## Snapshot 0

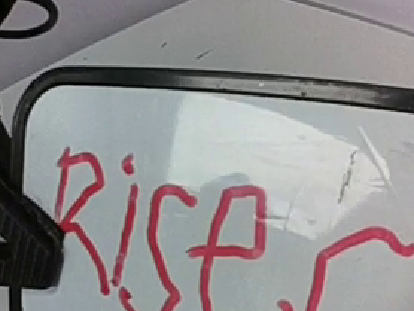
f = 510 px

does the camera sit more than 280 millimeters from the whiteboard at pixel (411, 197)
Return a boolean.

False

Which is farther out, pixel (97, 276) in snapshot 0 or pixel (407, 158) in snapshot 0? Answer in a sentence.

Seen from the camera, of pixel (97, 276) in snapshot 0 and pixel (407, 158) in snapshot 0 the further one is pixel (97, 276) in snapshot 0.

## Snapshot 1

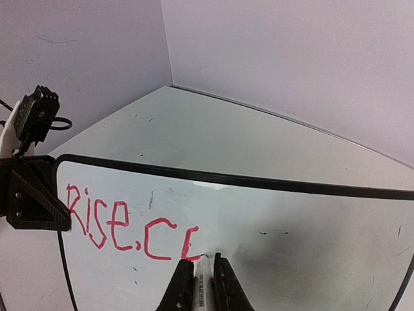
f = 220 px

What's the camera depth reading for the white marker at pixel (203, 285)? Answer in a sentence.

Along the camera's viewing axis, the white marker at pixel (203, 285) is 75 millimeters out.

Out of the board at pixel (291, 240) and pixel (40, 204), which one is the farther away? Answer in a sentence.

Given the board at pixel (291, 240) and pixel (40, 204), the farther one from the lens is pixel (40, 204).

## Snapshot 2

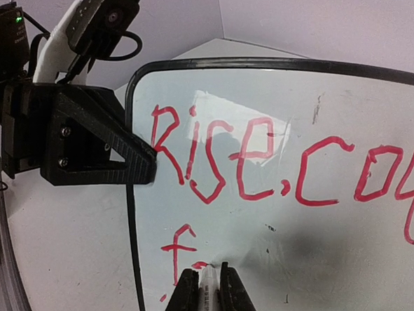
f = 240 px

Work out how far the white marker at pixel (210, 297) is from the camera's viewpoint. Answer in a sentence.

The white marker at pixel (210, 297) has a depth from the camera of 76 millimeters.

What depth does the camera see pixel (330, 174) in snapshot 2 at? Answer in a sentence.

Relative to the camera, pixel (330, 174) in snapshot 2 sits at a depth of 100 millimeters.

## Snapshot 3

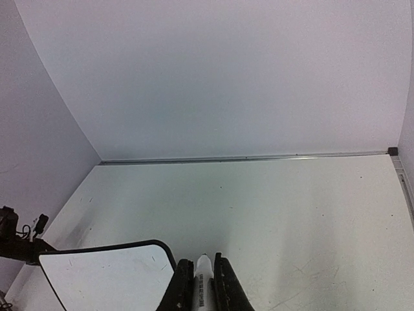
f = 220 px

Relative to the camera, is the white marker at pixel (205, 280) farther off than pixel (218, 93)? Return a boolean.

False

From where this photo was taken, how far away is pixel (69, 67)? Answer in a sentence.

The camera is separated from pixel (69, 67) by 674 millimeters.

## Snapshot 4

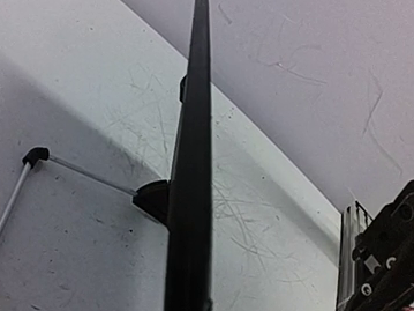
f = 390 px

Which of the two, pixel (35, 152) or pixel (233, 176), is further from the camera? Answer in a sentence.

Checking pixel (35, 152) against pixel (233, 176), the farther from the camera turns out to be pixel (233, 176).

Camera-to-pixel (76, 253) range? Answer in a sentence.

Pixel (76, 253) lies at roughly 272 millimeters from the camera.

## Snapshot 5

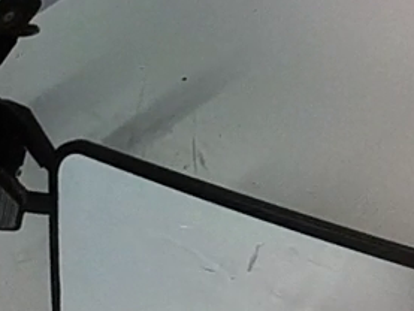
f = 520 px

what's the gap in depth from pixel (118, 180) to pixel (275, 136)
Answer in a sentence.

The difference in camera distance, pixel (275, 136) minus pixel (118, 180), is 240 millimeters.

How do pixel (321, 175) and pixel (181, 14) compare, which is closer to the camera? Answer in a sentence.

Checking pixel (321, 175) against pixel (181, 14), the one with less depth is pixel (321, 175).

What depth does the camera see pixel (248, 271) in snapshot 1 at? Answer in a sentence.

Pixel (248, 271) in snapshot 1 is at a depth of 126 millimeters.

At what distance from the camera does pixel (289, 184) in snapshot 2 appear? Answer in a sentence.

From where the picture was taken, pixel (289, 184) in snapshot 2 is about 108 millimeters away.

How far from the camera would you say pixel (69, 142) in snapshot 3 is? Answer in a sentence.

Pixel (69, 142) in snapshot 3 appears at a camera distance of 836 millimeters.

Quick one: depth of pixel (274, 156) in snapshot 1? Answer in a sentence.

From the lens, pixel (274, 156) in snapshot 1 is about 429 millimeters away.

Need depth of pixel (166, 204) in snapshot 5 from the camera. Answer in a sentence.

The depth of pixel (166, 204) in snapshot 5 is 210 millimeters.

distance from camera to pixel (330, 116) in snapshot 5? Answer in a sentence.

Pixel (330, 116) in snapshot 5 appears at a camera distance of 461 millimeters.

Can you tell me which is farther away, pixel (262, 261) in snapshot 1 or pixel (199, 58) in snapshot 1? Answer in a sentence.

For pixel (262, 261) in snapshot 1 versus pixel (199, 58) in snapshot 1, the deeper object is pixel (199, 58) in snapshot 1.

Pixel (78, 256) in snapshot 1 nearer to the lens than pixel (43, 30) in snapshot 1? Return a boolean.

True

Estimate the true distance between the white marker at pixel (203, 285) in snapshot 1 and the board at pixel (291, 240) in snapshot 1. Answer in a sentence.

Measured in 3D, the distance from the white marker at pixel (203, 285) in snapshot 1 to the board at pixel (291, 240) in snapshot 1 is 68 millimeters.

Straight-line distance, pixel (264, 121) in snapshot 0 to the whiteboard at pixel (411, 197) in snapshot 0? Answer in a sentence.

The distance from pixel (264, 121) in snapshot 0 to the whiteboard at pixel (411, 197) in snapshot 0 is 40 millimeters.

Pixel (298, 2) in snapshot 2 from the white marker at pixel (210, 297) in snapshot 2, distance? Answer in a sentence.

The straight-line distance between pixel (298, 2) in snapshot 2 and the white marker at pixel (210, 297) in snapshot 2 is 627 millimeters.

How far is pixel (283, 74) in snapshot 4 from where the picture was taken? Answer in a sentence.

Pixel (283, 74) in snapshot 4 lies at roughly 726 millimeters from the camera.

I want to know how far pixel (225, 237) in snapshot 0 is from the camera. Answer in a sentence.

Measured from the camera, pixel (225, 237) in snapshot 0 is 132 millimeters away.

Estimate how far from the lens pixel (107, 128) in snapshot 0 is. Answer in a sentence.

Measured from the camera, pixel (107, 128) in snapshot 0 is 145 millimeters away.

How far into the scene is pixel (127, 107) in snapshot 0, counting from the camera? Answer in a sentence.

From the look of it, pixel (127, 107) in snapshot 0 is 142 millimeters from the camera.

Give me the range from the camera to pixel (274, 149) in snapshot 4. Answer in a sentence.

The depth at pixel (274, 149) in snapshot 4 is 714 millimeters.

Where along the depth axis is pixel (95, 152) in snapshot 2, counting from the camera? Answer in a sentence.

The range from the camera to pixel (95, 152) in snapshot 2 is 161 millimeters.

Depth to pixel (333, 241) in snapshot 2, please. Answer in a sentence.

The camera is separated from pixel (333, 241) in snapshot 2 by 103 millimeters.

